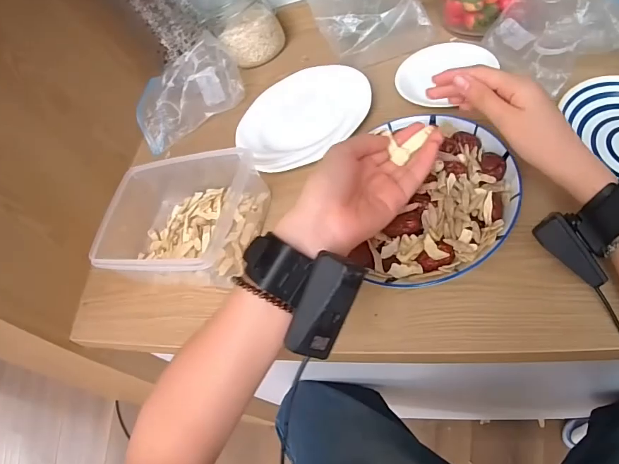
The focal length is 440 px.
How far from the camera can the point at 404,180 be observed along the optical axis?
0.343 m

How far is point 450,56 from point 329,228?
14.00 inches

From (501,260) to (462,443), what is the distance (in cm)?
86.1

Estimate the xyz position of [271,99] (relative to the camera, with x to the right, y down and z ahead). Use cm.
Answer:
(-5.5, -18.6, 58.8)

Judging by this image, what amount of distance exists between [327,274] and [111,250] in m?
0.451

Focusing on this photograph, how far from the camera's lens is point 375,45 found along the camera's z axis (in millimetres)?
576

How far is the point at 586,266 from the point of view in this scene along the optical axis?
0.289m

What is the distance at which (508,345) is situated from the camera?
335 millimetres

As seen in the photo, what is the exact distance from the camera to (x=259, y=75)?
2.267ft

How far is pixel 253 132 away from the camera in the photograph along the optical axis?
57.2 cm

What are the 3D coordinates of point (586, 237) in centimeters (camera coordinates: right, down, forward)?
(21.2, -0.2, 28.7)

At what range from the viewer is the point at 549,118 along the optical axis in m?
0.284

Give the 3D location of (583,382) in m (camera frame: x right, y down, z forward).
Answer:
(0.545, 0.289, 0.700)

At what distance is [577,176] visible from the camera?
0.899 ft

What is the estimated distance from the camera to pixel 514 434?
953 millimetres
